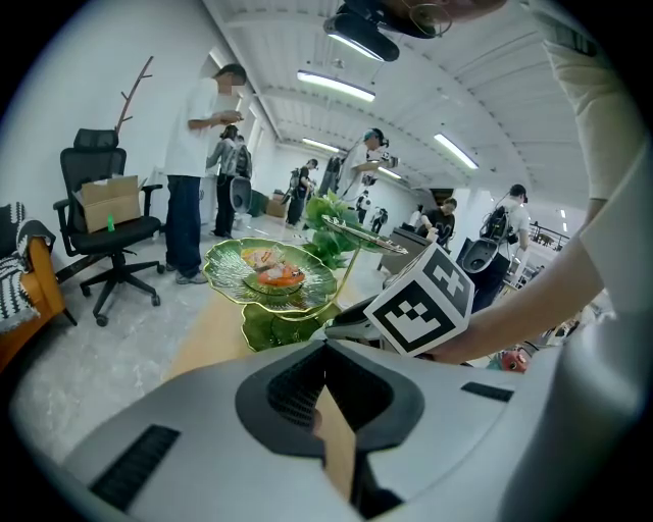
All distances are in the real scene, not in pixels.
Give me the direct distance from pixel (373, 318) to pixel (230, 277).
177 mm

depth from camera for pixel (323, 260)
469 mm

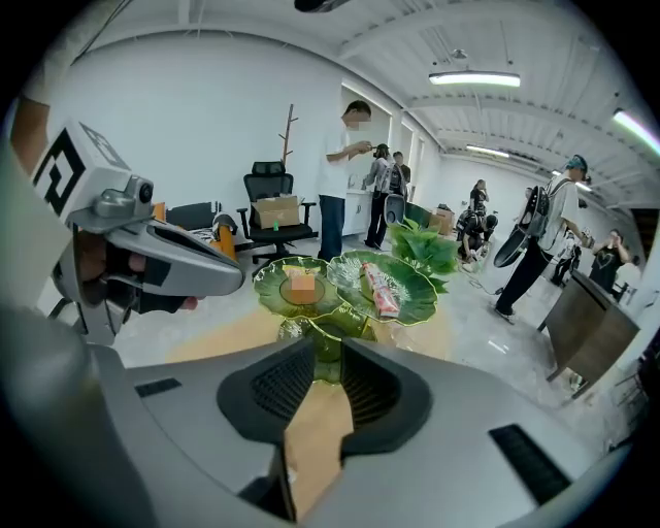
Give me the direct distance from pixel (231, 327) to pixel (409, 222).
564 mm

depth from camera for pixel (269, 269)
360 mm

